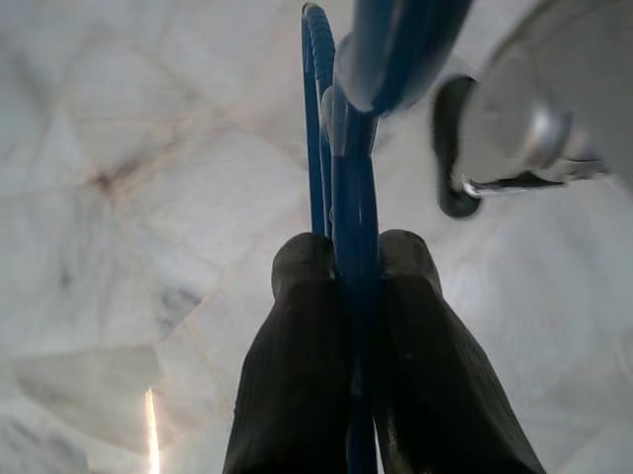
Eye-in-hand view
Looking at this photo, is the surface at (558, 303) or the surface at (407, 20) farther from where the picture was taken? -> the surface at (558, 303)
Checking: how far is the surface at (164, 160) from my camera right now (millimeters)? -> 645 mm
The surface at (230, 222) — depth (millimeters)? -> 649 mm
